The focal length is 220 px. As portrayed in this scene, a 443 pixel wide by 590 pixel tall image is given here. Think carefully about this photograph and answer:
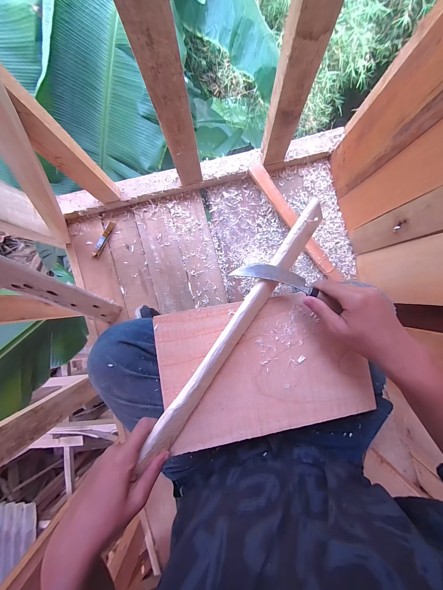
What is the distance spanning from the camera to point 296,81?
34.1 cm

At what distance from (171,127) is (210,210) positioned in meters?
0.224

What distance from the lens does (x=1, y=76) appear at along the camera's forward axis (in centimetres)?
25.3

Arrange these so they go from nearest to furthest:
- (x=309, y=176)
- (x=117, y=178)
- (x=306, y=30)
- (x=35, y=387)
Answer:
(x=306, y=30), (x=309, y=176), (x=35, y=387), (x=117, y=178)

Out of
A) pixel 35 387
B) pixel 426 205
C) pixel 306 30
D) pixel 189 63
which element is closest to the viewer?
pixel 306 30

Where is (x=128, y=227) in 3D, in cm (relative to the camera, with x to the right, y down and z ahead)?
(-24.3, -17.6, 57.9)

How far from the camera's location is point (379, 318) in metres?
0.269

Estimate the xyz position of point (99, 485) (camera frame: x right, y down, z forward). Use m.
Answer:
(-0.135, 0.211, 0.245)

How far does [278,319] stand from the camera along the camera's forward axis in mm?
349

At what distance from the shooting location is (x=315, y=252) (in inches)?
21.68

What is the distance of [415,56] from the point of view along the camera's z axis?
0.308 m

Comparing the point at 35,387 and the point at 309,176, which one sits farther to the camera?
the point at 35,387

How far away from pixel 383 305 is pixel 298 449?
276mm

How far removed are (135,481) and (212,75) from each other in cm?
290.1

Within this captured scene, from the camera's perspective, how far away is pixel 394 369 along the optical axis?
260mm

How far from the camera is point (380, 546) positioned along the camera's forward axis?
0.624ft

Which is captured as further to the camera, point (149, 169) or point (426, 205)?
point (149, 169)

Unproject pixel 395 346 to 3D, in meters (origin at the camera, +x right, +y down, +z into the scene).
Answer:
(0.204, 0.060, 0.260)

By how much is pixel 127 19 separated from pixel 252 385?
17.93 inches

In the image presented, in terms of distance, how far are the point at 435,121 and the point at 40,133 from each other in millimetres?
553

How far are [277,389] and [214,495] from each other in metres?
0.159

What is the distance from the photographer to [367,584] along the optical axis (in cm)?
16.4

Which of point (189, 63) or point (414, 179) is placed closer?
point (414, 179)
